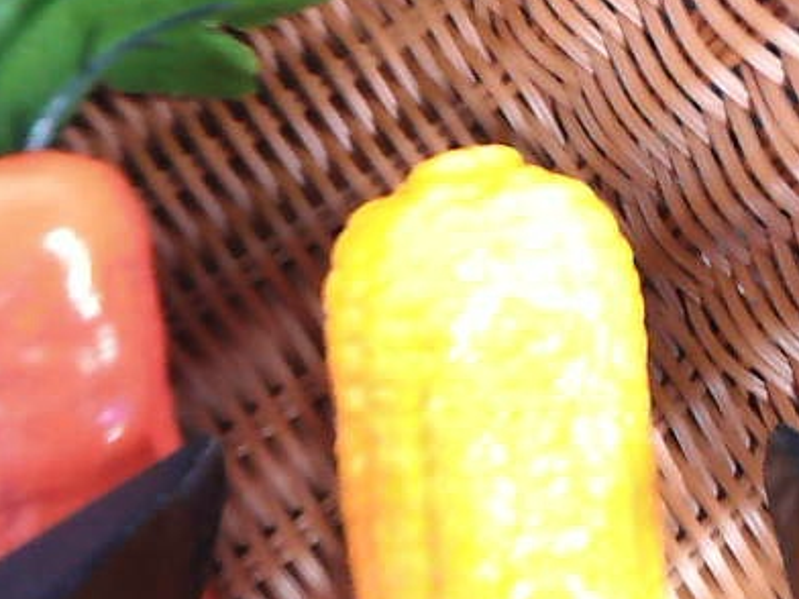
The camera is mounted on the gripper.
Input: Which way should the wrist shift in the image, right or left, to go from hovering above the pepper at 5,288 to hovering above the corn?
[A] right
[B] left
Output: [A]
Input: If your gaze crosses the photo side to side and lands on the pepper at 5,288 later than the corn, which edge is it heading toward, left or right?
[A] left
[B] right
Output: [A]
